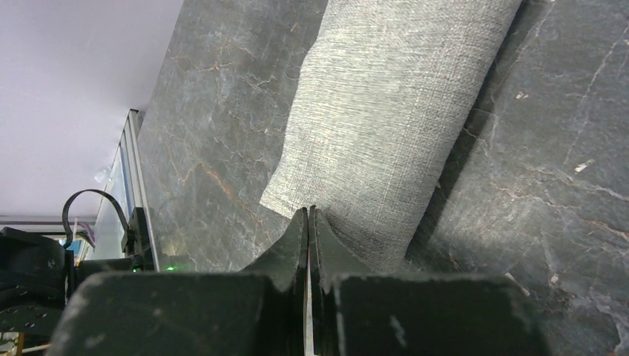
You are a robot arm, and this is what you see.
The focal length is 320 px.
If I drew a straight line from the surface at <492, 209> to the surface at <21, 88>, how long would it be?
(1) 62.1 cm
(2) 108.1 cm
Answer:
1
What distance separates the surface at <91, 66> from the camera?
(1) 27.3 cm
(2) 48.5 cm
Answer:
2
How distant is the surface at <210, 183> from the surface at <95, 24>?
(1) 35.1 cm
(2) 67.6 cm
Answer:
1
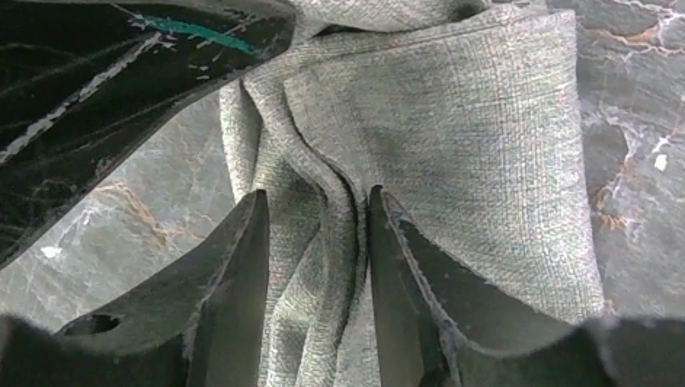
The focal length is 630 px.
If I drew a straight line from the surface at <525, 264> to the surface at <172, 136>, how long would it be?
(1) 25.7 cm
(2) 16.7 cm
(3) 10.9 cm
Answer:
3
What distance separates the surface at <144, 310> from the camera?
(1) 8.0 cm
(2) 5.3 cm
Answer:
1
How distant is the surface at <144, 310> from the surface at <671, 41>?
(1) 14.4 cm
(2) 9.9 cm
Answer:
1
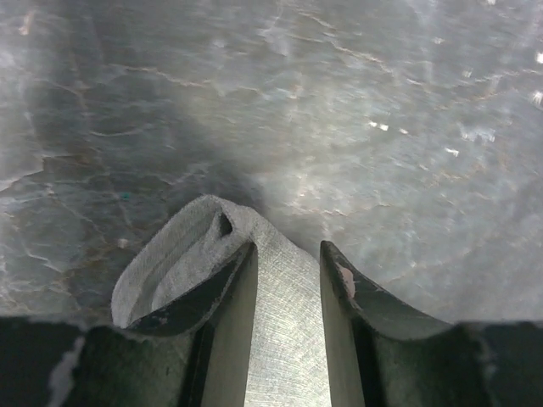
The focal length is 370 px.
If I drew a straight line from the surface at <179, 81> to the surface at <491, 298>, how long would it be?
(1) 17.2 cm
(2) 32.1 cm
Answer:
2
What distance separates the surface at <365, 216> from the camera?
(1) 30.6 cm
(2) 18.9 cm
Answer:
2
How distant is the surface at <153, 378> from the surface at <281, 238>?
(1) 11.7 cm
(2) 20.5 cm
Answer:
1
